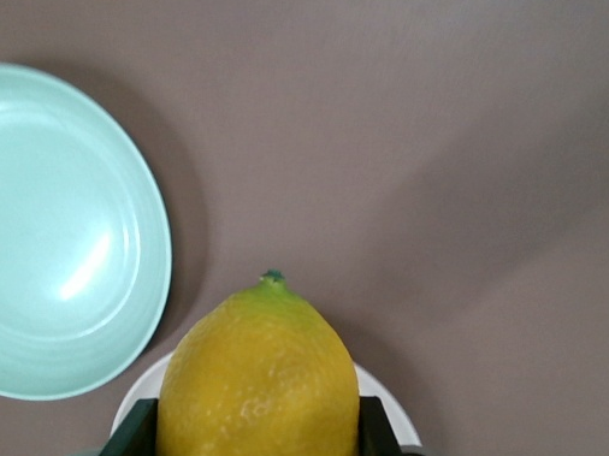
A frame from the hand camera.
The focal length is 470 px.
As far as I can tell, the lemon at x=260, y=410 is 112 millimetres from the camera.
The difference in camera distance, point x=248, y=9 minus point x=185, y=344, is 106 millimetres.
The distance from the camera to point x=66, y=253 comes out to 272 millimetres.
Of point x=106, y=454 and point x=572, y=126, the one with the larger depth is point x=572, y=126.
Comparing point x=155, y=437 and point x=501, y=397, the more distant object is point x=501, y=397.
The 3D distance between point x=155, y=437 and the lemon at x=260, y=410 comes to 54 millimetres.
